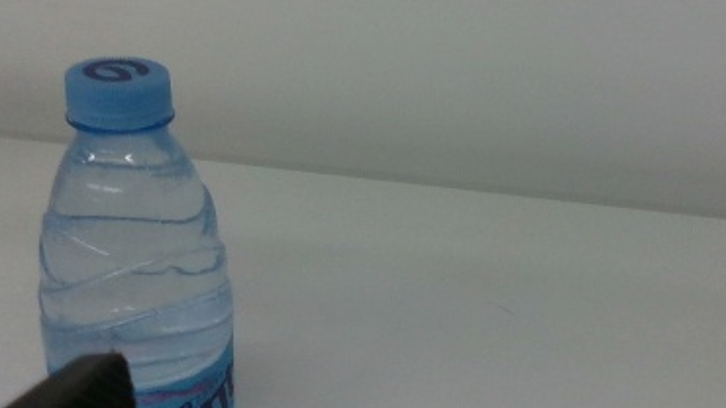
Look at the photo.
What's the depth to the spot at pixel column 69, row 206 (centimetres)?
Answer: 29
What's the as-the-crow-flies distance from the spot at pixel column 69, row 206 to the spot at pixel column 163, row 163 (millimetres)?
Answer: 32
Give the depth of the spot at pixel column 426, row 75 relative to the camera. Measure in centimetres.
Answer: 61
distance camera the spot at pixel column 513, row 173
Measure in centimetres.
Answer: 64
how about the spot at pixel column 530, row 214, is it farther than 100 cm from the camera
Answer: no
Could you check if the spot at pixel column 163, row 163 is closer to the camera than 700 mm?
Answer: yes
